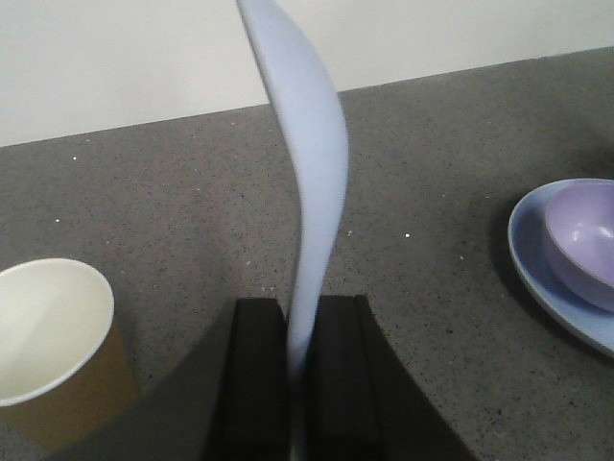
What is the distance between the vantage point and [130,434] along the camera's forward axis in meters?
0.07

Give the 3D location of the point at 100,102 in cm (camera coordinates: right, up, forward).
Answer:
(-24.3, 13.5, 59.1)

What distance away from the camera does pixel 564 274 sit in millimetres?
393

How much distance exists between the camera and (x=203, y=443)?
0.204 feet

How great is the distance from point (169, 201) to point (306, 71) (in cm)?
45.1

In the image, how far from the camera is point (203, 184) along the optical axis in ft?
1.77

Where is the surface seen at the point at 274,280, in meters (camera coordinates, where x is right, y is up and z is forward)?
(-0.020, -0.065, 0.438)

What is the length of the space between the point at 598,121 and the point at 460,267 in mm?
347

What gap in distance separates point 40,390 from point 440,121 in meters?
0.55

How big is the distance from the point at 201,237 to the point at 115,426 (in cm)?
41.8

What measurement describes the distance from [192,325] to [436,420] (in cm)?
35.5

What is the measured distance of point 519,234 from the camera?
1.472 feet

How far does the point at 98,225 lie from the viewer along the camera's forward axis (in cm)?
49.0

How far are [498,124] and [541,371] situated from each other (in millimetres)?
355

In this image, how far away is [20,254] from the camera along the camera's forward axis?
1.514 feet

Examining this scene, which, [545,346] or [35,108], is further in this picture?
[35,108]

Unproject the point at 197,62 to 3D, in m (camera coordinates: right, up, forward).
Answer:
(-0.125, 0.186, 0.597)

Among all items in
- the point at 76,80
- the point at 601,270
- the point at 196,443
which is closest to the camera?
the point at 196,443

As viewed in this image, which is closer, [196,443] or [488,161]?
[196,443]

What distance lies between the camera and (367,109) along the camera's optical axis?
2.161ft

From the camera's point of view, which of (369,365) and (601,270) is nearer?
(369,365)

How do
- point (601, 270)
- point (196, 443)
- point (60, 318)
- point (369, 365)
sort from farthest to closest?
point (601, 270), point (60, 318), point (369, 365), point (196, 443)

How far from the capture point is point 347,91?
27.28 inches
